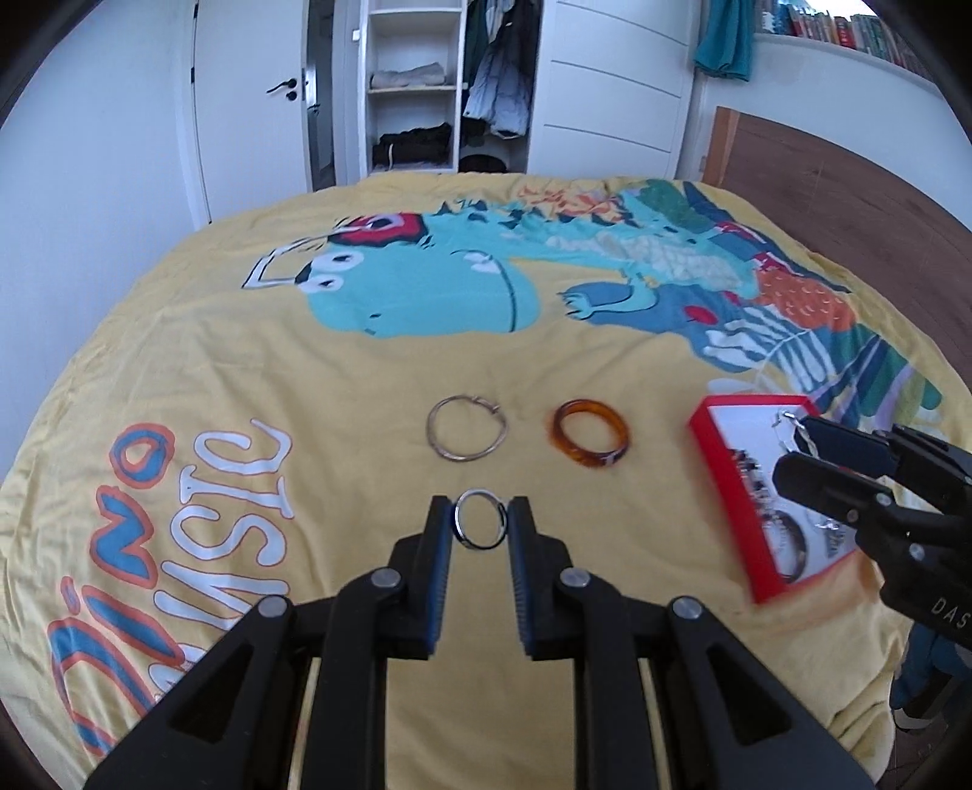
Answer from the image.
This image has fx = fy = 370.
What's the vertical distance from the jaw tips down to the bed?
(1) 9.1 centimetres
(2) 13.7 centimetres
2
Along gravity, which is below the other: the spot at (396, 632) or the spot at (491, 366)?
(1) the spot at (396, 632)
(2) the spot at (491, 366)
2
